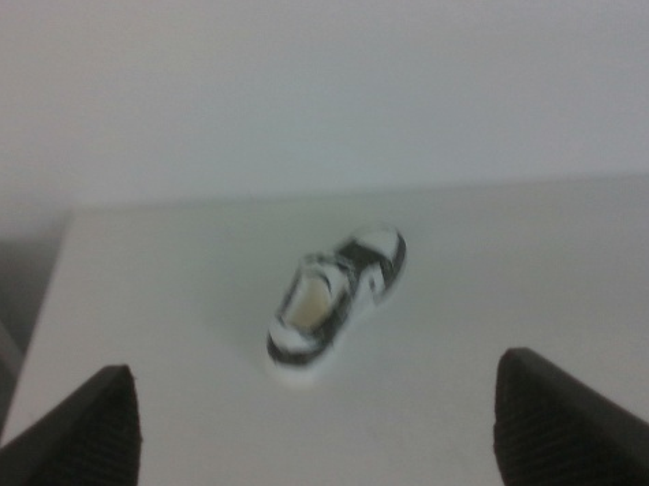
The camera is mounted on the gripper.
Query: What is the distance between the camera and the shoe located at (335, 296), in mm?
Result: 431mm
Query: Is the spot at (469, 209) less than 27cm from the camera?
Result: no
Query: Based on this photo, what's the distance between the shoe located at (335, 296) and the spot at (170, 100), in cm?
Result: 23.5cm
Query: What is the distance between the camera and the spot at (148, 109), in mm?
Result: 535mm
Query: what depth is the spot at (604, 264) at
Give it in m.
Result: 0.534m
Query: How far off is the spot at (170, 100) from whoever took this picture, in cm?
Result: 52.9cm
